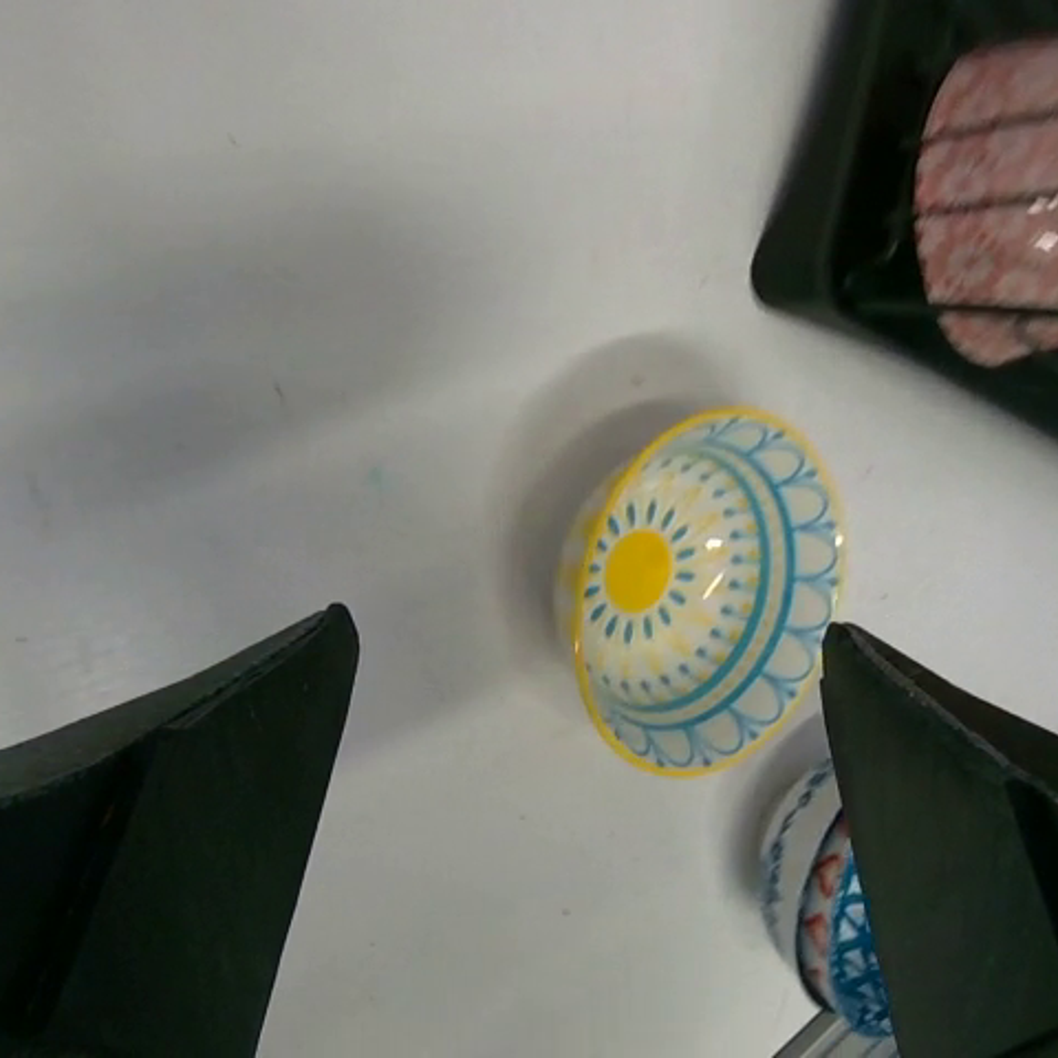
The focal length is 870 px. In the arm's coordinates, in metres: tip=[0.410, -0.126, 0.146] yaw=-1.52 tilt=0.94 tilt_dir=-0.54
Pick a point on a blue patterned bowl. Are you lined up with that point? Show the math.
Blue patterned bowl: pixel (704, 574)
Spot straight below the gripper: (329, 537)
Gap right in the image ~ 0.142 m
Gap up in the image ~ -0.024 m
Image right, in the arm's axes = (cos(yaw), sin(yaw)) = (cos(-1.52), sin(-1.52)) = (0.051, -0.999)
Image up, in the arm's axes = (-sin(yaw), cos(yaw)) = (0.999, 0.051)
Move = gap right * image right + gap up * image up = 0.142 * (0.051, -0.999) + (-0.024) * (0.999, 0.051) = (-0.017, -0.143) m
New position = tip + move = (0.410, -0.126) + (-0.017, -0.143) = (0.393, -0.269) m
Distance to move = sqrt((-0.017)**2 + (-0.143)**2) = 0.144 m
Lined up (within 0.02 m)? 0.144 >= 0.02, so no
